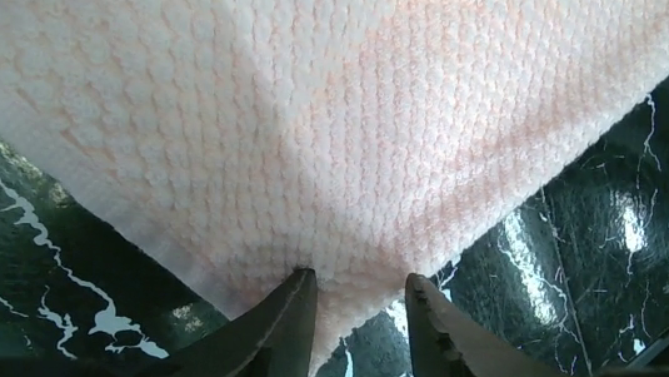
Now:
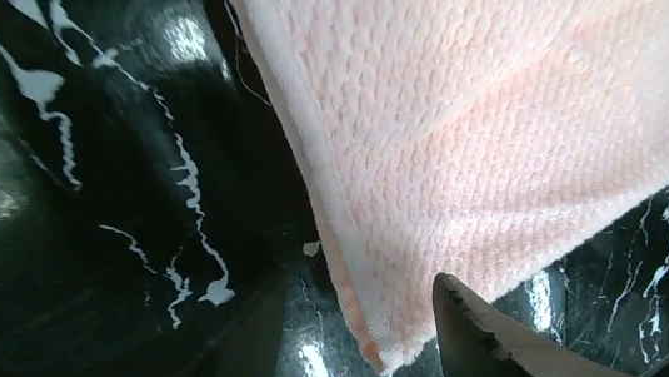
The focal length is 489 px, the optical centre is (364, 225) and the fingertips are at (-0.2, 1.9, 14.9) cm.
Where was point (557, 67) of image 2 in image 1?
[434, 3]
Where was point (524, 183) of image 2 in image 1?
[427, 152]
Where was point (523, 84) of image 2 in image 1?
[390, 39]
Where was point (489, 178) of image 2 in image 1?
[378, 159]
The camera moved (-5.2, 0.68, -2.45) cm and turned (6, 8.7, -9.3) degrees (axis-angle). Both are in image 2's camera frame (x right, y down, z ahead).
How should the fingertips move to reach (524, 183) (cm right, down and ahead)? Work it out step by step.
Same point in image 1: (427, 152)
Lens distortion: small
Without the rotation = (427, 152) rotated by (-6, -8.7, 9.3) degrees = (359, 209)
Disparity in x = 359 - 524 = -165 px
Pixels from centre = 359 - 364 = -5 px
Depth = (focal length * move right - pixels from centre * move ahead) / disparity = (489 * (-5.2) - (-5) * (-2.45)) / (-165) = (-2542.8 - 12.25) / (-165) = -2555.05 / (-165) = 15.5 cm
Right of the camera = (x - centre x) * depth / focal length = (524 - 364) * 15.5 / 489 = 5.1 cm
Down from the camera = (y - centre y) * depth / focal length = (183 - 225) * 15.5 / 489 = -1.3 cm
Offset = (right, down, depth) - fingertips = (5.1, -1.3, 15.5) - (-0.2, 1.9, 14.9) = (5.3, -3.2, 0.6) cm
Is that point where the fingertips would close? no
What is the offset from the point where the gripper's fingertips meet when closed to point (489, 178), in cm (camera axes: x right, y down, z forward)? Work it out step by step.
Same point in image 1: (378, 159)
Lens distortion: small
Without the rotation = (378, 159) rotated by (-6, -8.7, 9.3) degrees = (310, 207)
Disparity in x = 310 - 489 = -179 px
Pixels from centre = 310 - 364 = -54 px
Depth = (focal length * move right - pixels from centre * move ahead) / disparity = (489 * (-5.2) - (-54) * (-2.45)) / (-179) = (-2542.8 - 132.3) / (-179) = -2675.1 / (-179) = 14.9 cm
Right of the camera = (x - centre x) * depth / focal length = (489 - 364) * 14.9 / 489 = 3.8 cm
Down from the camera = (y - centre y) * depth / focal length = (178 - 225) * 14.9 / 489 = -1.4 cm
Offset = (right, down, depth) - fingertips = (3.8, -1.4, 14.9) - (-0.2, 1.9, 14.9) = (4.0, -3.3, 0.0) cm
Is that point where the fingertips would close? no
